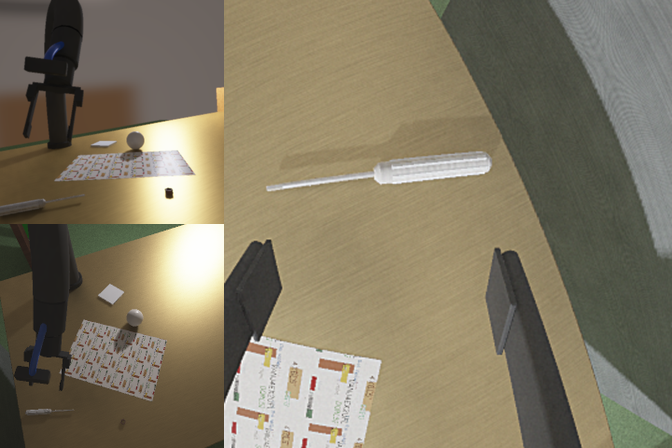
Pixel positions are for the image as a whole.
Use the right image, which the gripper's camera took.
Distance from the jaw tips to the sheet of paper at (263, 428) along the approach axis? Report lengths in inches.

0.4 inches

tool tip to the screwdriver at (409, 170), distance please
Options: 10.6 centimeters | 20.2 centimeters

10.6 centimeters

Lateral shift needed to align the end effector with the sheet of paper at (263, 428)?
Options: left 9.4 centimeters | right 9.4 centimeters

left 9.4 centimeters

